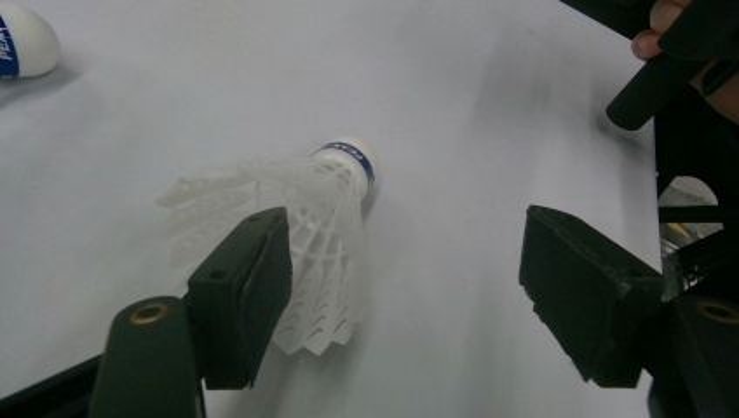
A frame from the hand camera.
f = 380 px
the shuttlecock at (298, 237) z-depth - 131 millimeters.
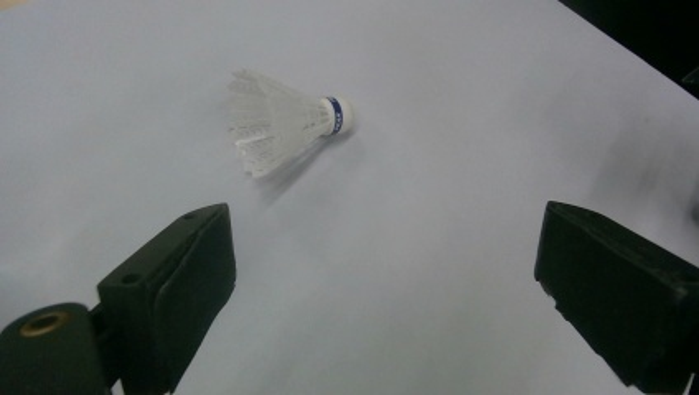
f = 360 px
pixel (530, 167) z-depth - 287 millimeters.
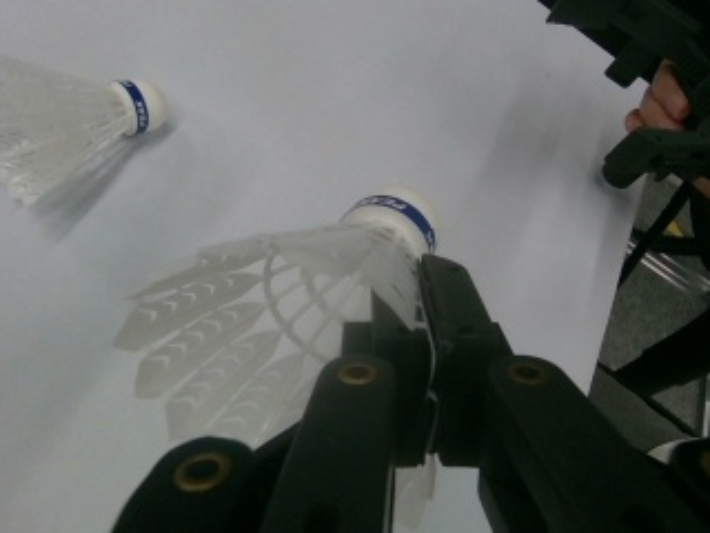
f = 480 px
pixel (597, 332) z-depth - 301 millimeters.
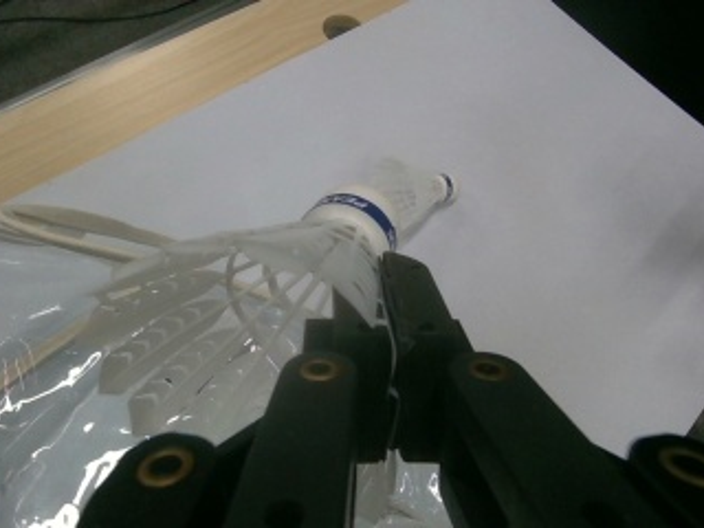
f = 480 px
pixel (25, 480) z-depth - 302 millimeters.
